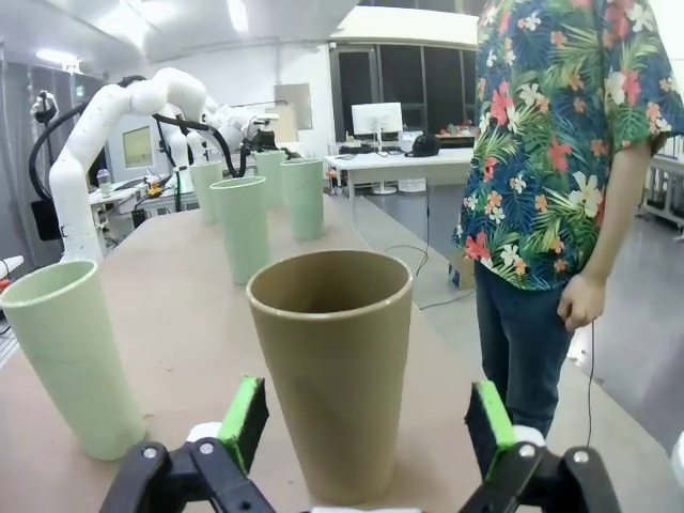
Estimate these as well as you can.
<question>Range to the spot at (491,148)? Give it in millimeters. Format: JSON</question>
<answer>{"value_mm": 662}</answer>
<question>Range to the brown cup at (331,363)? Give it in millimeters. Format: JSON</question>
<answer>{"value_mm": 174}</answer>
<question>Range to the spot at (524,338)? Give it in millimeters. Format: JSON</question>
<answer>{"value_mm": 735}</answer>
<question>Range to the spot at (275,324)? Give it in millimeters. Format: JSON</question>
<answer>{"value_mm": 173}</answer>
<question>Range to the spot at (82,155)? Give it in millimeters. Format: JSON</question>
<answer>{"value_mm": 883}</answer>
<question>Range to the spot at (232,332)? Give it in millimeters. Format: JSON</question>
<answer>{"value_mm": 470}</answer>
